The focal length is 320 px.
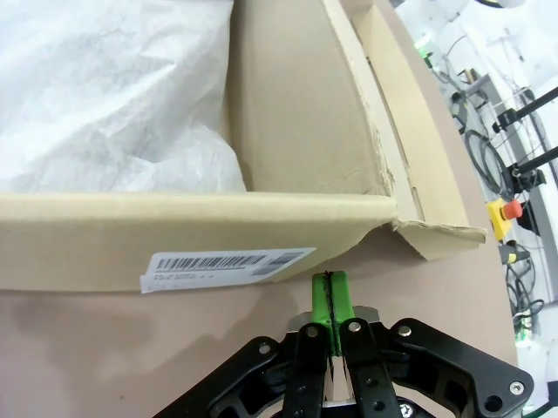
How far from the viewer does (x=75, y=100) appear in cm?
9.0

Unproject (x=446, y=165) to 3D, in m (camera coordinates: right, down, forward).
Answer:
(0.163, -0.048, 0.278)

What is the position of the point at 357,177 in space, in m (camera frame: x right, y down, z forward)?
(0.025, -0.012, 0.102)

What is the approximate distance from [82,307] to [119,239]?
0.108m

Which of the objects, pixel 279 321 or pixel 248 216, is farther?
pixel 279 321

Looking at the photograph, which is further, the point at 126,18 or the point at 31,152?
the point at 126,18

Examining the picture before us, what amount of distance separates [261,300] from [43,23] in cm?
18.7

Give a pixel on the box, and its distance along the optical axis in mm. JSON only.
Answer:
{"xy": [105, 239], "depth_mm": 64}

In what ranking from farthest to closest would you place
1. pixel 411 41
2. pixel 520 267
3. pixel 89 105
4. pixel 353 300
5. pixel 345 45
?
pixel 520 267, pixel 411 41, pixel 353 300, pixel 345 45, pixel 89 105

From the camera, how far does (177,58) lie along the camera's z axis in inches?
4.97

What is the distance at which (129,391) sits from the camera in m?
0.133

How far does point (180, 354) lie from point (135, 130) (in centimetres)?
11.7

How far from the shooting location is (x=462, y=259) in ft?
1.005

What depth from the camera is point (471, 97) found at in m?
0.830

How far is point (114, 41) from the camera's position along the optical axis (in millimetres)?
104

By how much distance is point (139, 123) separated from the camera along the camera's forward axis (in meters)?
0.107

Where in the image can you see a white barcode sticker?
(229, 269)

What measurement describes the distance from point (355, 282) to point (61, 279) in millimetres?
189

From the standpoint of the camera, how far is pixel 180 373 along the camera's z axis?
0.150 meters
